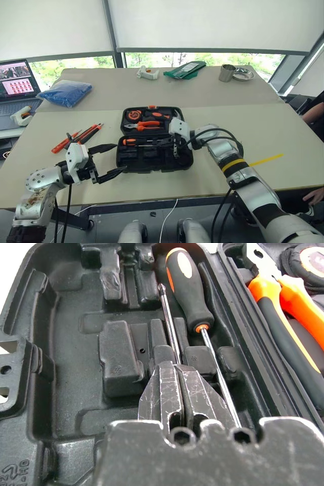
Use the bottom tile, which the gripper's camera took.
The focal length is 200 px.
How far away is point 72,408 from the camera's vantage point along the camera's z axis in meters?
0.11

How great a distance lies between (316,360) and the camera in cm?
12.7

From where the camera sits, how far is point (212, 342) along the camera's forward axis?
0.14 m

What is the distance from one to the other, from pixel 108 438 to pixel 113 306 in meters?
0.12

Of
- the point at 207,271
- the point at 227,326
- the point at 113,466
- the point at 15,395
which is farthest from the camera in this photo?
the point at 207,271

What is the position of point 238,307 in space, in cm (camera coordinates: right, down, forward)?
(5.4, -3.9, 13.7)

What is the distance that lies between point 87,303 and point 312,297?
0.18 metres

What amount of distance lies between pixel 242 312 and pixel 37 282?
5.70 inches

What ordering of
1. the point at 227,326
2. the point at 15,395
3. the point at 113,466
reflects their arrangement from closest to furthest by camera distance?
1. the point at 113,466
2. the point at 15,395
3. the point at 227,326

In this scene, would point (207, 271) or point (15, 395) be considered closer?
point (15, 395)

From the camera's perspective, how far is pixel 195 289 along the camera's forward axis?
14.7 centimetres

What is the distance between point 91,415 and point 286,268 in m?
0.19

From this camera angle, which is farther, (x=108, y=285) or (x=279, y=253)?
(x=279, y=253)

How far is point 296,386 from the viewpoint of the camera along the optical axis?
11.0 cm

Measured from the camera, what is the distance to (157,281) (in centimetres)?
16.9

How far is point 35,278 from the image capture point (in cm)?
14.1

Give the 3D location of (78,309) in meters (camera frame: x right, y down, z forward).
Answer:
(-0.063, -0.042, 0.153)

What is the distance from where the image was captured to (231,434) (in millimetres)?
54

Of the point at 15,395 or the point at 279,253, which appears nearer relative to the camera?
the point at 15,395

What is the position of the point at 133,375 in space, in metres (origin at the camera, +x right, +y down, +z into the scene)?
(-0.015, 0.006, 0.110)

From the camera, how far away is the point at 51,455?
92 mm

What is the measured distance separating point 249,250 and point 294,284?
5.1cm

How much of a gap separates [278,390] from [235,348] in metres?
0.03
